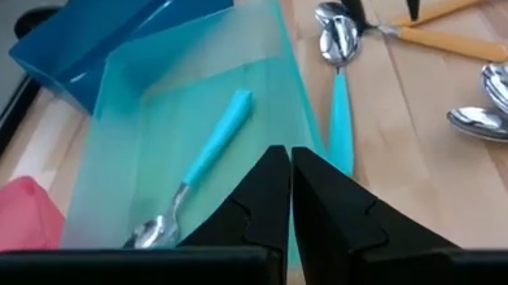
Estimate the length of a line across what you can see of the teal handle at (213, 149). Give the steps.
Real size ≈ 10.6 cm
Edge pixels: (191, 186), (249, 91)
Size in the image = √((249 - 191)² + (186 - 91)²) = 111 px
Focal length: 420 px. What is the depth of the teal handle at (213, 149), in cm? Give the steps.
Distance from the camera = focal length · real size / size in the image = 420 · 10.6 / 111 = 40.1 cm
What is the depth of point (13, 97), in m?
0.55
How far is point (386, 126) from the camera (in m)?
0.34
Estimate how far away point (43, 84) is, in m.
0.56
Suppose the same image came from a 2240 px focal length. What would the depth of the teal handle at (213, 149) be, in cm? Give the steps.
Distance from the camera = focal length · real size / size in the image = 2240 · 10.6 / 111 = 213.9 cm
